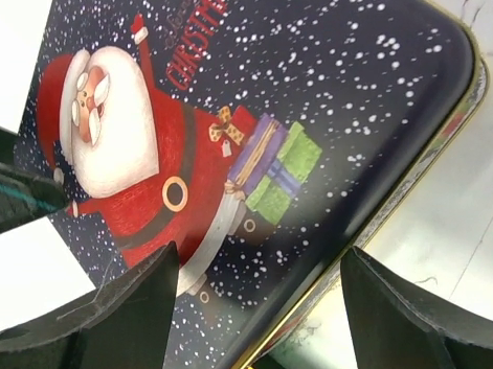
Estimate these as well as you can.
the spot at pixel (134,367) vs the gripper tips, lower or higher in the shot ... lower
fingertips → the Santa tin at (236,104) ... 0.055 m
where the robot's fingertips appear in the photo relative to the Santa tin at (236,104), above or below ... below
